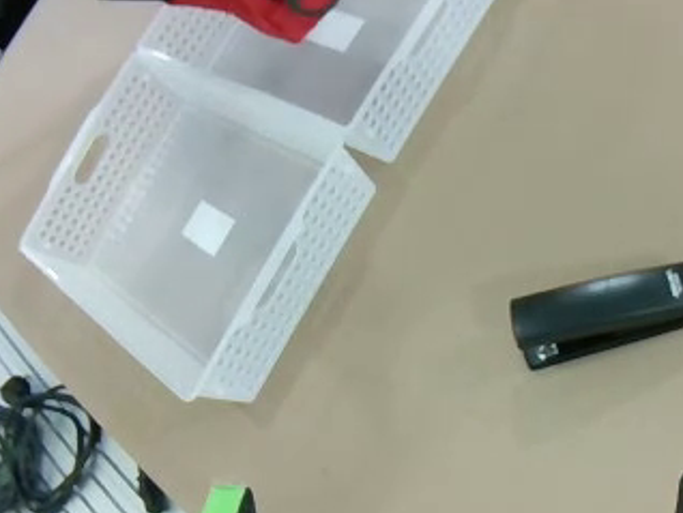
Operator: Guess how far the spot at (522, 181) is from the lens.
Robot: 53.6 centimeters
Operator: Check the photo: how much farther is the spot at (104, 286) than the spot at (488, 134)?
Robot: 14.5 centimeters
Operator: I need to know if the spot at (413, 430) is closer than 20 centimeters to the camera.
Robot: no
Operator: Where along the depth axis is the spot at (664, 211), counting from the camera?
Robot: 47.4 centimeters
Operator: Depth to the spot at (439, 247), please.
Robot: 55.3 centimeters
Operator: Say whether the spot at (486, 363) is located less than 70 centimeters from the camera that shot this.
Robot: yes
